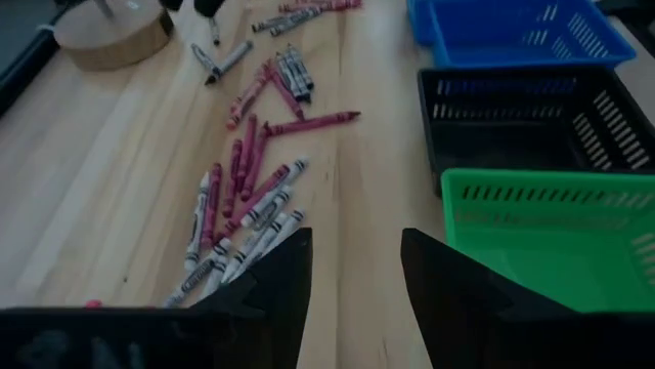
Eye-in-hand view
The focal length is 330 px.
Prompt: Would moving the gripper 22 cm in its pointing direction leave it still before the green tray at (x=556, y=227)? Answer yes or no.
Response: No

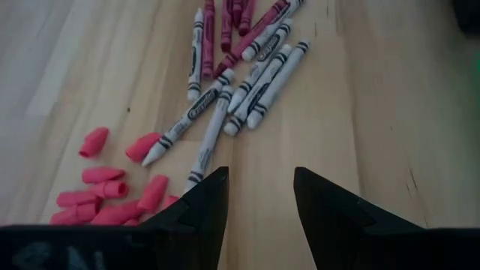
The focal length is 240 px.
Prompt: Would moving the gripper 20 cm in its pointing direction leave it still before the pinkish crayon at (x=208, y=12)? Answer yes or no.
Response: No

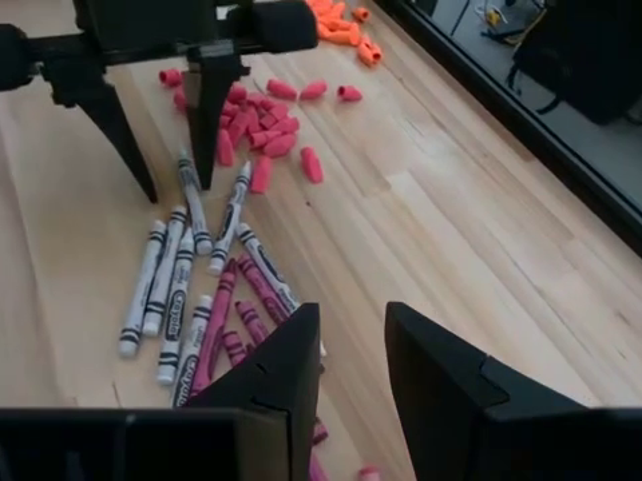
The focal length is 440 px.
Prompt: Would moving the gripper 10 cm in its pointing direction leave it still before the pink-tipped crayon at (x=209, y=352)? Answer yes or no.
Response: No

